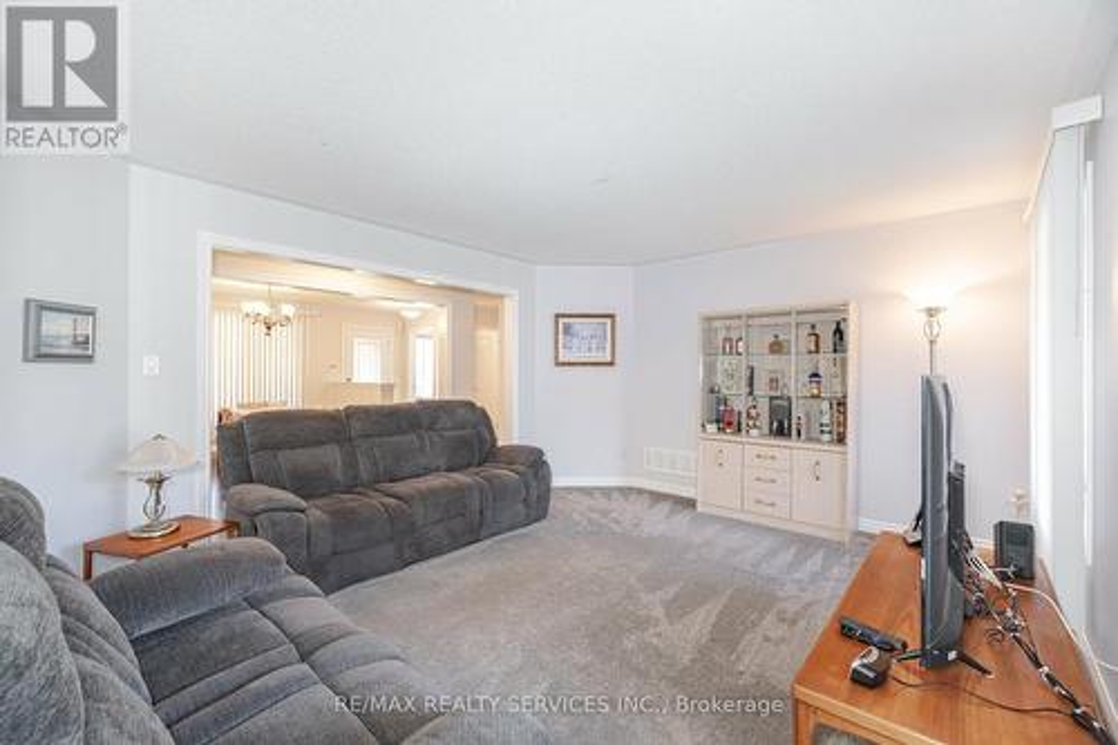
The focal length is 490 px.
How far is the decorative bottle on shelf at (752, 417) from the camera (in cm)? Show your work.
Edges: (752, 397), (755, 436)
True size across the line of sight ≈ 36.2 cm
Size in pixels = sqrt((755 - 752)^2 + (436 - 397)^2) = 39 px
Distance from the camera = focal length * true size / size in pixels = 490 * 36.2 / 39 = 454.8 cm
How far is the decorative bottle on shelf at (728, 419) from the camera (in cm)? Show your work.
Edges: (730, 403), (729, 433)
True size across the line of sight ≈ 28.0 cm
Size in pixels = sqrt((730 - 729)^2 + (433 - 403)^2) = 30 px
Distance from the camera = focal length * true size / size in pixels = 490 * 28.0 / 30 = 457.3 cm
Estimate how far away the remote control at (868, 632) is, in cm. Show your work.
Edges: (838, 623), (905, 651)
True size across the line of sight ≈ 18.3 cm
Size in pixels = sqrt((905 - 838)^2 + (651 - 623)^2) = 73 px
Distance from the camera = focal length * true size / size in pixels = 490 * 18.3 / 73 = 122.8 cm
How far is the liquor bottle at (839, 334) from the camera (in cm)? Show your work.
Edges: (837, 321), (839, 353)
True size across the line of sight ≈ 27.0 cm
Size in pixels = sqrt((839 - 837)^2 + (353 - 321)^2) = 32 px
Distance from the camera = focal length * true size / size in pixels = 490 * 27.0 / 32 = 413.4 cm
